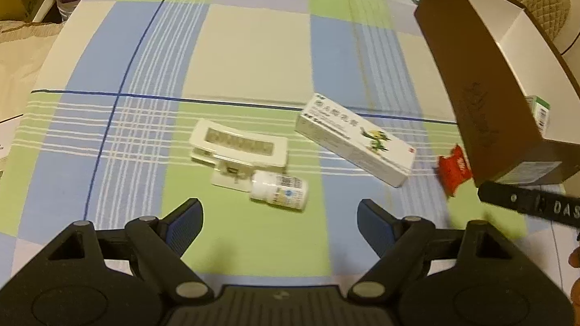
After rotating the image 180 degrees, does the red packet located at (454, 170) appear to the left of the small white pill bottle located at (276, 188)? yes
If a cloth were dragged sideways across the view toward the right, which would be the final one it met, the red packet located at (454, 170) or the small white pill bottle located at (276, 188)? the red packet
